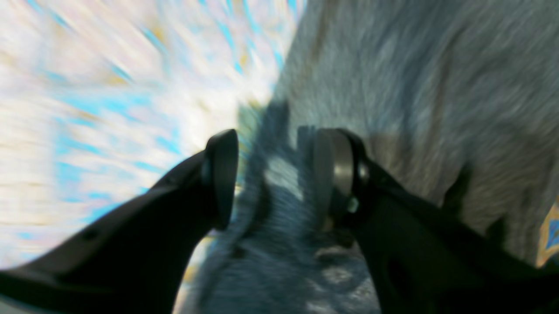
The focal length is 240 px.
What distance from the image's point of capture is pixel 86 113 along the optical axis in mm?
152

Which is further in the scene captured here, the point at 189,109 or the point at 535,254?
the point at 535,254

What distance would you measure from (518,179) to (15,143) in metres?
0.362

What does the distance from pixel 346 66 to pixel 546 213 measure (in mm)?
206

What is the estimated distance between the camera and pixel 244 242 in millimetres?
172

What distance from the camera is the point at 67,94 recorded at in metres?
0.150

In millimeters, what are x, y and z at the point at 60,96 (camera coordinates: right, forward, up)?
(-144, 150, 41)

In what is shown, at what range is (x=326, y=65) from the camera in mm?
162

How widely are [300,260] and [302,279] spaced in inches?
0.61

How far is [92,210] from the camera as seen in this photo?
0.160 m

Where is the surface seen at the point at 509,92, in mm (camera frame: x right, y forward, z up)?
(170, 177, 51)

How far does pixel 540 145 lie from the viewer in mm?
184

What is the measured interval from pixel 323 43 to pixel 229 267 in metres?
0.171

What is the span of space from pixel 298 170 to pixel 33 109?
17.7 cm

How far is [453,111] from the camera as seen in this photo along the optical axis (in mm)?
176

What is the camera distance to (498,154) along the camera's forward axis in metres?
0.182

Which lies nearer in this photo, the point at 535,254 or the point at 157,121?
the point at 157,121

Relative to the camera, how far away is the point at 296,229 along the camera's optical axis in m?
0.174

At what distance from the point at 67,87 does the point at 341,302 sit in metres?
0.241

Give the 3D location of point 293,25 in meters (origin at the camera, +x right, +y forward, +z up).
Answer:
(0.006, 0.157, 0.089)
